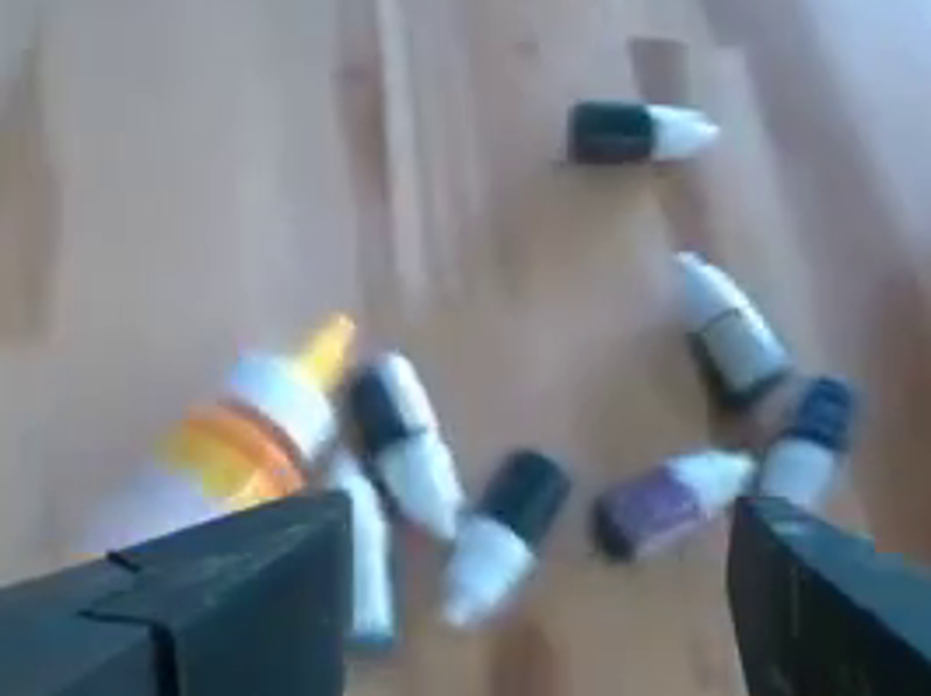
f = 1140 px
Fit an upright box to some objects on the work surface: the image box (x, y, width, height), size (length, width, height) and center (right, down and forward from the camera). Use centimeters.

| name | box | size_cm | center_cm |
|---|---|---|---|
| small paint bottle | [444, 451, 126, 179] | [4.7, 1.9, 1.6] | [0.8, 5.0, 28.5] |
| small paint bottle | [676, 252, 115, 161] | [4.8, 1.6, 1.9] | [7.4, -0.5, 33.3] |

